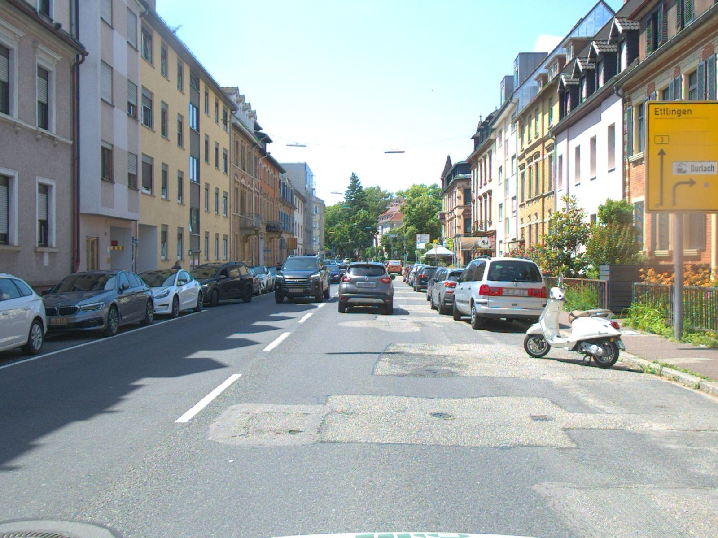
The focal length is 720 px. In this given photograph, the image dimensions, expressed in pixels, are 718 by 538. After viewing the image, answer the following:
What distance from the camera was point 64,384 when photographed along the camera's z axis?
394 inches

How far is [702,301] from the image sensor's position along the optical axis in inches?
578

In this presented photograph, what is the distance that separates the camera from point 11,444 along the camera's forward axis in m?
6.55

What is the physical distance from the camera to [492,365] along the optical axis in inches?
442

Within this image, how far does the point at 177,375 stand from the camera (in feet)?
34.4

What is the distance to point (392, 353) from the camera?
12824 mm

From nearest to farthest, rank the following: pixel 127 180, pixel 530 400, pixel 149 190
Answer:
pixel 530 400 → pixel 127 180 → pixel 149 190

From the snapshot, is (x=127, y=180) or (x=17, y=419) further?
(x=127, y=180)

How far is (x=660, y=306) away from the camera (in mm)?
15720

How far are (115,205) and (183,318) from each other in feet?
21.7

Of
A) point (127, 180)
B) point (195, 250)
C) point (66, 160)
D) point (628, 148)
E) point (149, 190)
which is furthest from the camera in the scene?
point (195, 250)

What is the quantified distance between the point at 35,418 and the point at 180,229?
3089cm

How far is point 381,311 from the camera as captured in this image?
2417 centimetres

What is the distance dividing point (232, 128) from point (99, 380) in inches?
1676

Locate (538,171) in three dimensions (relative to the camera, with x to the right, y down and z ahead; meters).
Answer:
(10.22, -5.29, 41.01)

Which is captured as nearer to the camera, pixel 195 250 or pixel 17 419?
pixel 17 419

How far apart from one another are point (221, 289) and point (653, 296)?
1740cm

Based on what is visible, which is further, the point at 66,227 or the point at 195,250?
the point at 195,250

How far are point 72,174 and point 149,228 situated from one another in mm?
9553

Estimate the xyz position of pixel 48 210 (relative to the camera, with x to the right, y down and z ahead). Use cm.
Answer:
(-955, -171, 2249)

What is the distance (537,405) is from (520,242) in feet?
131

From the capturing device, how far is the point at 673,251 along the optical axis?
21906mm

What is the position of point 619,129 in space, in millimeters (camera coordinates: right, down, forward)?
(9576, -4865, 26351)
